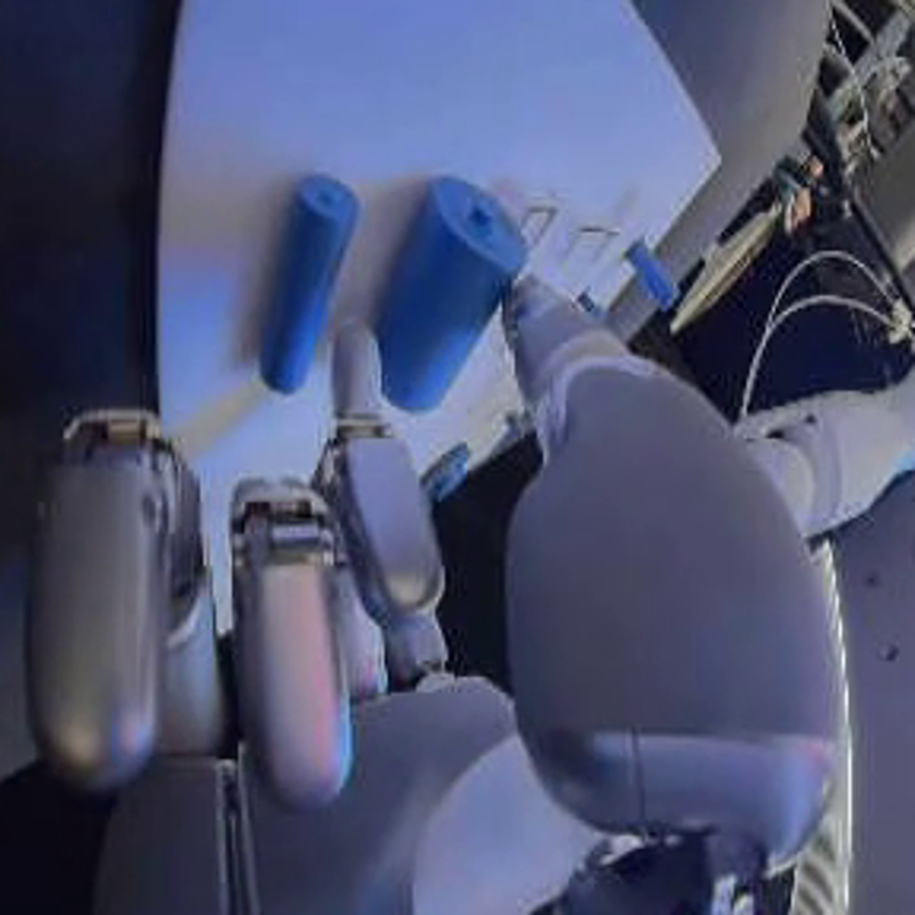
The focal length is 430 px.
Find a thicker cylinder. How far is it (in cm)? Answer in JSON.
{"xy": [443, 287], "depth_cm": 12.4}
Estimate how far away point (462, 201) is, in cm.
11.9
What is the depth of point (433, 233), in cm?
11.7
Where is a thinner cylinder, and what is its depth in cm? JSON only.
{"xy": [309, 281], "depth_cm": 9.1}
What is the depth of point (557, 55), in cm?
10.9
